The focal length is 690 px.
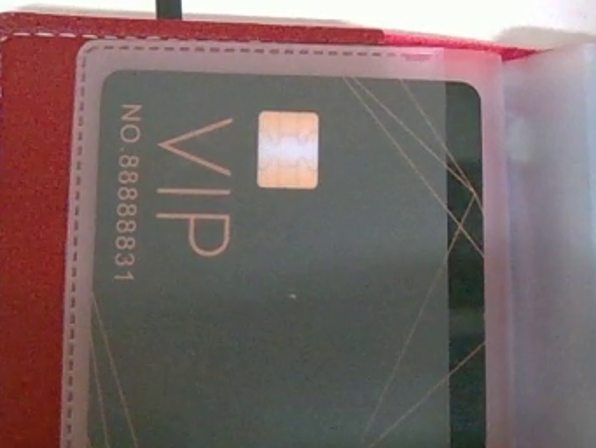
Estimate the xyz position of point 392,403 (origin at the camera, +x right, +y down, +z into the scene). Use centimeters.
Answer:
(1.3, 2.5, 9.6)

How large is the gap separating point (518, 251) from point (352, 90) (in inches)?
1.35

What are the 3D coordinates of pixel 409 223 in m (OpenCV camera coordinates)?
(0.016, 0.000, 0.100)

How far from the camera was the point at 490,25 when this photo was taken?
11.3 cm

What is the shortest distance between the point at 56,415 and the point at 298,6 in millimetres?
71

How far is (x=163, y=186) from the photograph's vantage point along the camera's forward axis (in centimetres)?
9.9

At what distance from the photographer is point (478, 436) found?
9.7cm

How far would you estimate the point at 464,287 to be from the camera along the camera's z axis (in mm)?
99

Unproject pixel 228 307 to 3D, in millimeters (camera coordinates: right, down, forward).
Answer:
(-10, 12, 97)

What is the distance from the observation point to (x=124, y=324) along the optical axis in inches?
3.79

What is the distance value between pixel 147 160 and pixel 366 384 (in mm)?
44

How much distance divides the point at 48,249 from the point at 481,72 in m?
0.069

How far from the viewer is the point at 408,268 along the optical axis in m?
0.099

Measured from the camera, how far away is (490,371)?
0.098 metres

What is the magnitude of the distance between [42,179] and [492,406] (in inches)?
2.84

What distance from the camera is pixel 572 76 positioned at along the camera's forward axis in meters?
0.103

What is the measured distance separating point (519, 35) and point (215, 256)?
6.2cm

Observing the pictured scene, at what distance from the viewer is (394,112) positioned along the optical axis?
0.336ft
